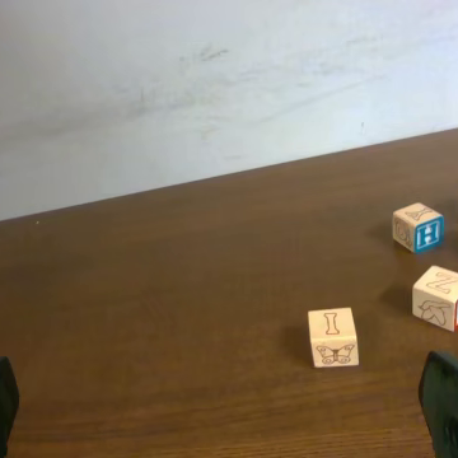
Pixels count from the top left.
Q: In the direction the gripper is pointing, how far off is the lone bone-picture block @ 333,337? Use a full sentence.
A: Counting only the direction the gripper points, the lone bone-picture block @ 333,337 is ahead of the jaw tips by 144 mm.
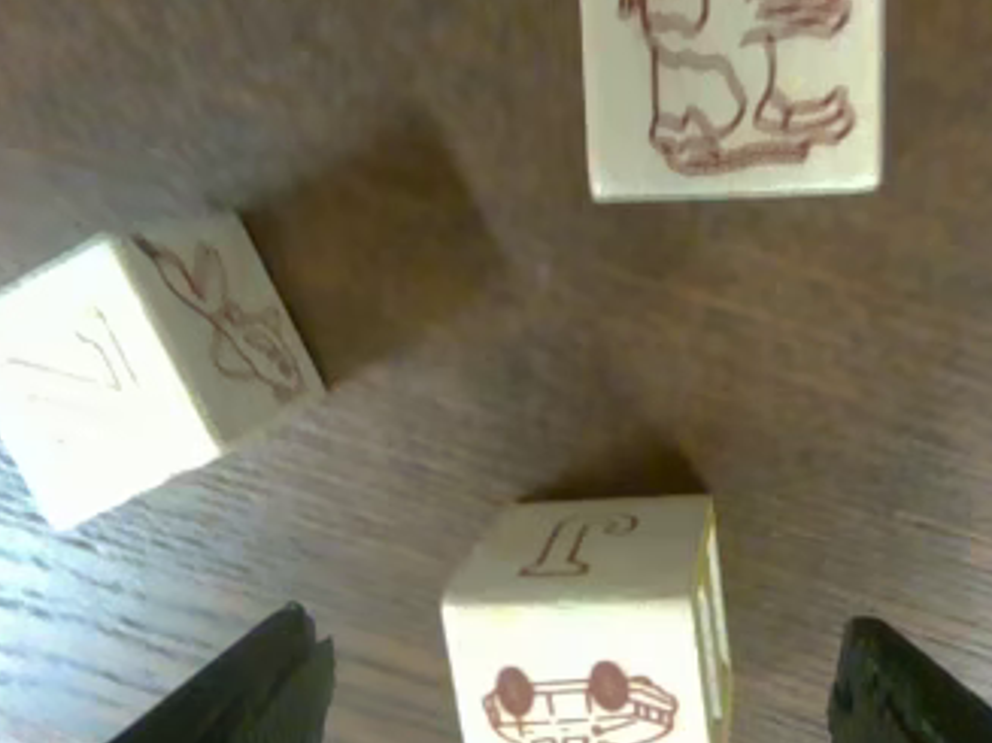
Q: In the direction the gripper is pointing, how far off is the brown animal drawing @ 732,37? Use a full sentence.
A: Counting only the direction the gripper points, the brown animal drawing @ 732,37 is ahead of the jaw tips by 29 mm.
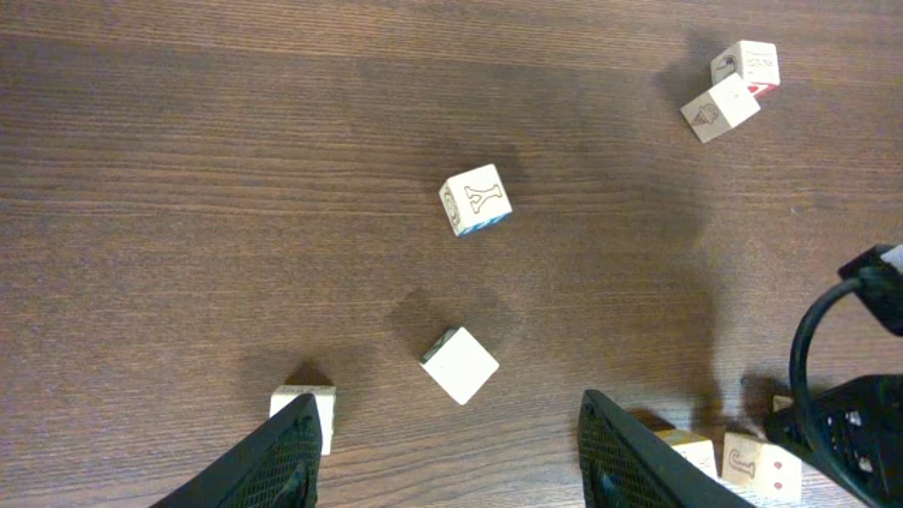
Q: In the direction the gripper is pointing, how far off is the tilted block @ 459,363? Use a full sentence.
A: Counting only the direction the gripper points, the tilted block @ 459,363 is ahead of the jaw tips by 126 mm.
